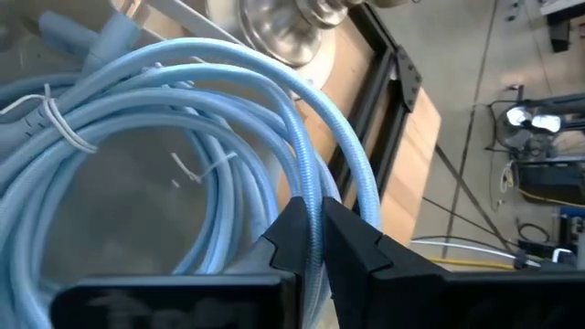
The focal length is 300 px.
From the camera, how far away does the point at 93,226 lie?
0.562 feet

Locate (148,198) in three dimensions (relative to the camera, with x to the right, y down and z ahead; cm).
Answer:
(-9.2, 2.3, 19.0)

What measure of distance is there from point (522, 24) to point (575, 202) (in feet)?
6.495

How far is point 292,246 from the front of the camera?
0.070 metres

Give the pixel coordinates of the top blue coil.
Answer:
[314, 160]

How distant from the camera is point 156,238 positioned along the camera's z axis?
19.0 centimetres

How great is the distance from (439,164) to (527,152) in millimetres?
1394

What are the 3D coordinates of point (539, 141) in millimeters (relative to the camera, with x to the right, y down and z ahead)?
(2203, -197, 2587)

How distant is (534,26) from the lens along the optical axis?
3.461 meters

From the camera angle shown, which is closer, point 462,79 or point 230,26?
point 230,26

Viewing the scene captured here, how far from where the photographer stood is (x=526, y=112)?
8.599ft

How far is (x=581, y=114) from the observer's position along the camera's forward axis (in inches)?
97.71

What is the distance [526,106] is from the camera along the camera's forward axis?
264.8 cm

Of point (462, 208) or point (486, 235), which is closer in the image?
point (462, 208)

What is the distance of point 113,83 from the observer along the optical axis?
0.389 ft

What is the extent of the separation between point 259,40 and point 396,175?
244 millimetres

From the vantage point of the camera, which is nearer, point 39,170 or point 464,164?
point 39,170

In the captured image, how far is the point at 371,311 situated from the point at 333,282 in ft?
0.099
